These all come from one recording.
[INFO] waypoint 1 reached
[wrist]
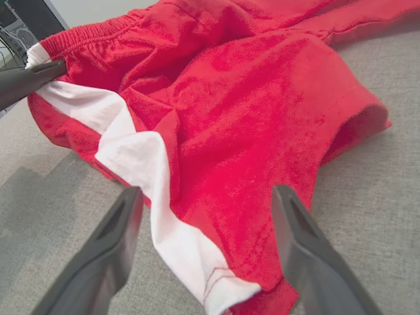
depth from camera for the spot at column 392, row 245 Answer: approximately 13.1 cm
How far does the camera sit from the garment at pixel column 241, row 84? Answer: approximately 20.5 cm
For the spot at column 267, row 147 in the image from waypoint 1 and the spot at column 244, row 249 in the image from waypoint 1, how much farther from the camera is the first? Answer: approximately 3.0 cm
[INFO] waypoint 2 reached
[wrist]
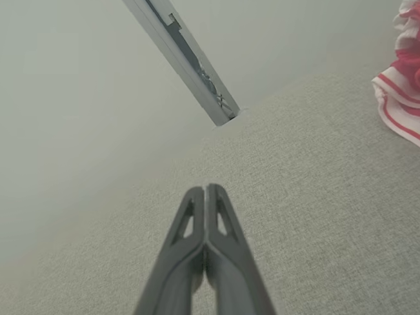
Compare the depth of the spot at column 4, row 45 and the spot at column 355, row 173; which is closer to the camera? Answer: the spot at column 355, row 173
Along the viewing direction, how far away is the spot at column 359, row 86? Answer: approximately 32.6 cm
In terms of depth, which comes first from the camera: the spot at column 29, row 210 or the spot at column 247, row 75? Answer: the spot at column 247, row 75
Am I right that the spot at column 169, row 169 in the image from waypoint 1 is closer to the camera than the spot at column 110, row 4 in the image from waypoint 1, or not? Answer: yes
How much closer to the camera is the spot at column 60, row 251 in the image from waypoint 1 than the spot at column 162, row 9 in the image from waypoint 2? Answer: 41.8 cm
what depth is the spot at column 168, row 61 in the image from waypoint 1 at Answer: approximately 25.7 cm
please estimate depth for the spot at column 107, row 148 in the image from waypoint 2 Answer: approximately 77.2 cm
